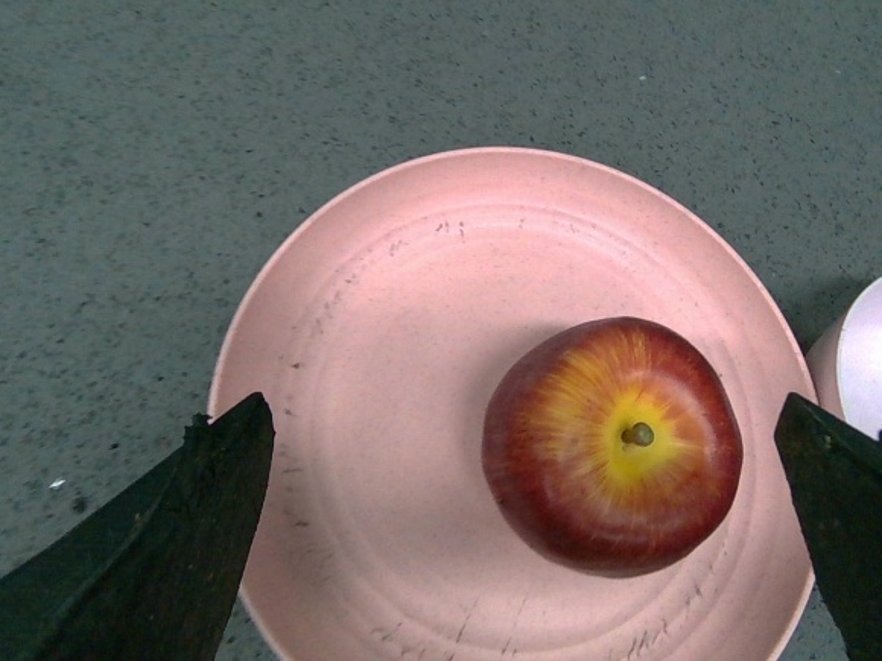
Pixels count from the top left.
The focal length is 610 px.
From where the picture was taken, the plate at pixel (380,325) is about 24 cm away.
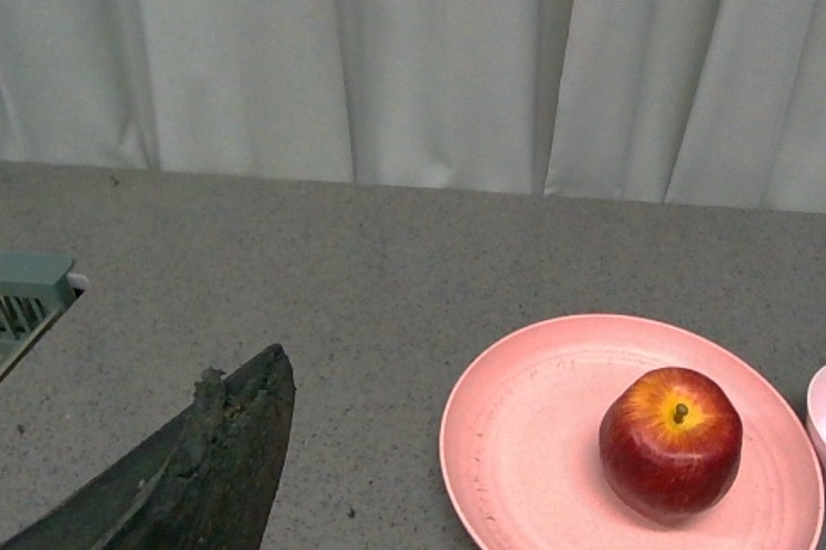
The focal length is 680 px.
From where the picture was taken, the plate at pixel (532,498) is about 40 cm away.
